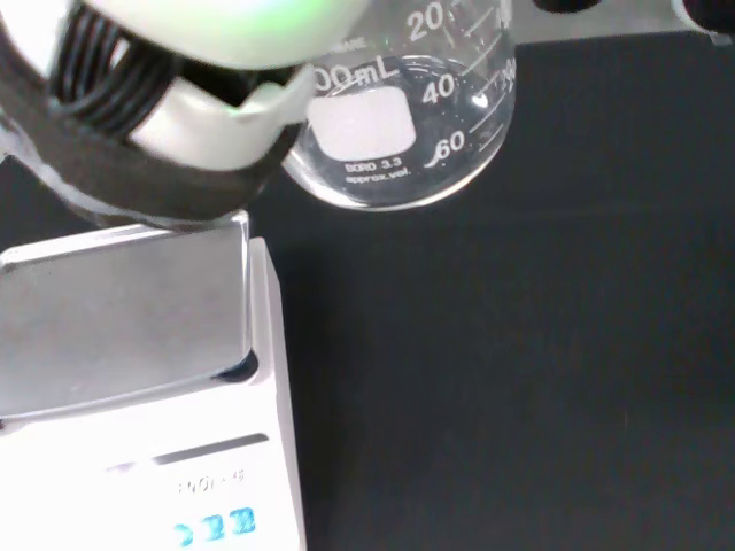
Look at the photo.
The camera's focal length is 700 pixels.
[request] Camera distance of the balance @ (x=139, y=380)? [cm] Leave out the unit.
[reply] 42.2
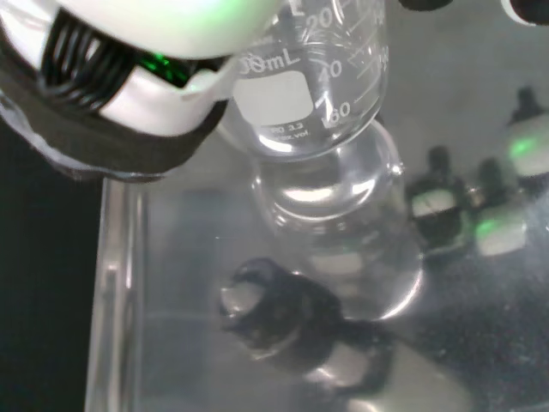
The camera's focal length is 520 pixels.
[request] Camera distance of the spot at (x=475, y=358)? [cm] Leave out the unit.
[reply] 18.0
